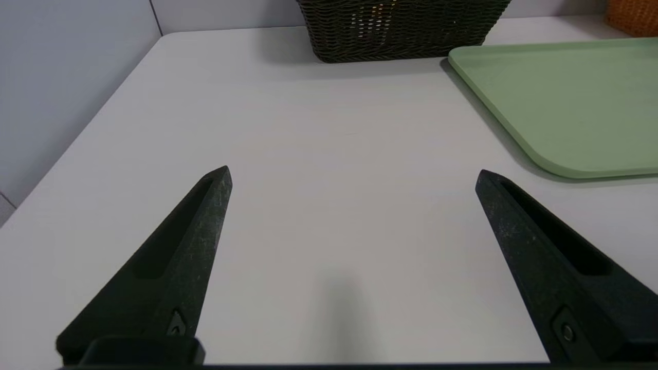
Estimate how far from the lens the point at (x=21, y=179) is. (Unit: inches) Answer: 11.3
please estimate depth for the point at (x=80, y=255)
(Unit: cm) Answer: 22.4
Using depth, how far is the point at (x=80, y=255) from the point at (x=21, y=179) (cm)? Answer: 12.8
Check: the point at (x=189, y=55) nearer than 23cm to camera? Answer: no
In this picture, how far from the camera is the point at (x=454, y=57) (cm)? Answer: 44.1
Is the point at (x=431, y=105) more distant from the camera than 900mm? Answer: no
